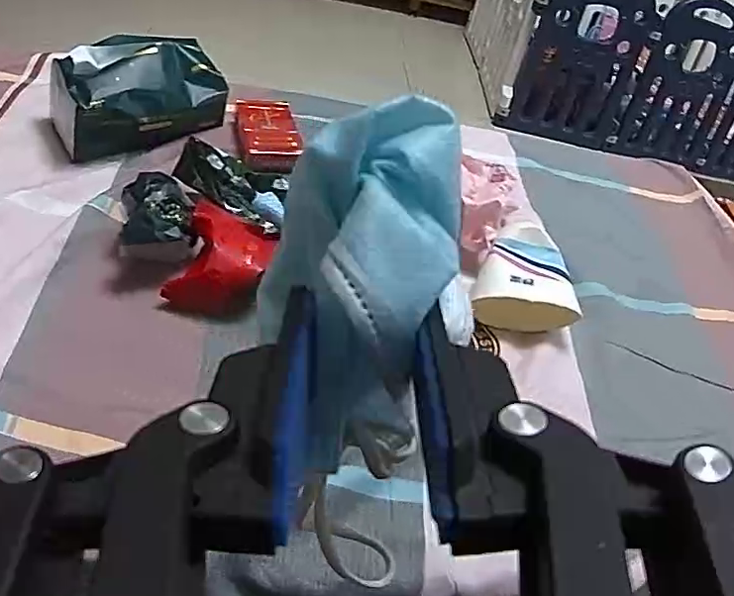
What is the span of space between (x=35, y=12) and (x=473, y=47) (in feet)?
5.33

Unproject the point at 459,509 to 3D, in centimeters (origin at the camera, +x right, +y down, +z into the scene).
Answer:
(1.1, 2.7, 7.3)

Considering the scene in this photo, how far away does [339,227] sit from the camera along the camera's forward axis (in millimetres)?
115

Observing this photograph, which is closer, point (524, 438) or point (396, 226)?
point (524, 438)

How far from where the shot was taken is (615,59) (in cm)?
159.2

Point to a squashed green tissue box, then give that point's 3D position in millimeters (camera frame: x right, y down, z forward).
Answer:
(136,97), at (-205, -170, 489)

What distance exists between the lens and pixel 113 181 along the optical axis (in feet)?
1.59

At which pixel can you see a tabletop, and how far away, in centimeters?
(7, 210), 42.7 centimeters

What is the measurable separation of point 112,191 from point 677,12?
1666mm

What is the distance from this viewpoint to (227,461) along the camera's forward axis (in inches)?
3.09

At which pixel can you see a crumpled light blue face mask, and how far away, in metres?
[372,210], 0.110 metres

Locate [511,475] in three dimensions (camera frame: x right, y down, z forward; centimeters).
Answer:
(1.9, 2.5, 7.9)

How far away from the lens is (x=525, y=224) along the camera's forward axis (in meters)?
0.49

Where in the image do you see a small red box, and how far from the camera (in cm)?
(267, 132), 56.1 cm

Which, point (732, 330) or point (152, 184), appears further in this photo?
point (732, 330)

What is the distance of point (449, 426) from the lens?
0.08 meters

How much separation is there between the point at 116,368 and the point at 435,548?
0.731 ft

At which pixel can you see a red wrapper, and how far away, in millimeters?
(211,263), 403 millimeters

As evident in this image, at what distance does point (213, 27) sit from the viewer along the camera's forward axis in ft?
6.11

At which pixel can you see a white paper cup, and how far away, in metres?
[528,279], 0.469 metres

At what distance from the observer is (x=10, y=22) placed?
5.288ft

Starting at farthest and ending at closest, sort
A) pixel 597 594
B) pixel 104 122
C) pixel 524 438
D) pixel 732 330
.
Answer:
1. pixel 732 330
2. pixel 104 122
3. pixel 524 438
4. pixel 597 594

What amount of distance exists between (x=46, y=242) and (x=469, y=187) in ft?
1.16
